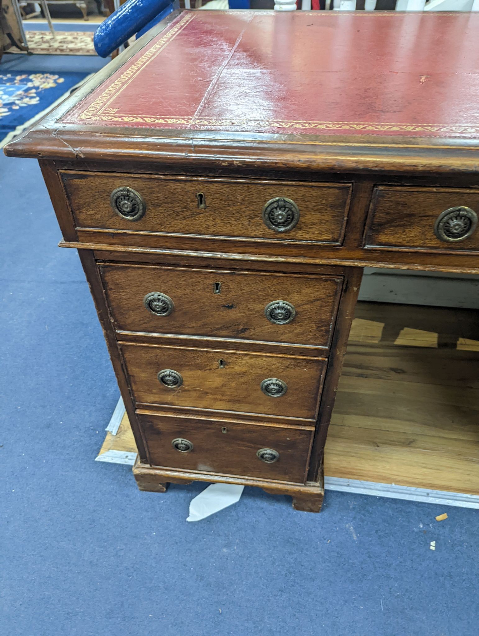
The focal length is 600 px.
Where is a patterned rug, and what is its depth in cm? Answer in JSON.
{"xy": [60, 43], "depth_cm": 341.7}
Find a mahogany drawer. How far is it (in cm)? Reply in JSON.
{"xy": [210, 206], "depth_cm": 70.2}
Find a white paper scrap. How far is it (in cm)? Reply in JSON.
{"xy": [214, 500], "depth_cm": 110.2}
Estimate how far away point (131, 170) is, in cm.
68.8
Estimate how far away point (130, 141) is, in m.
0.671
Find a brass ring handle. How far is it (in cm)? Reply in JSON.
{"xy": [455, 224], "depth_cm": 67.6}
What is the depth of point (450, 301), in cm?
149.3
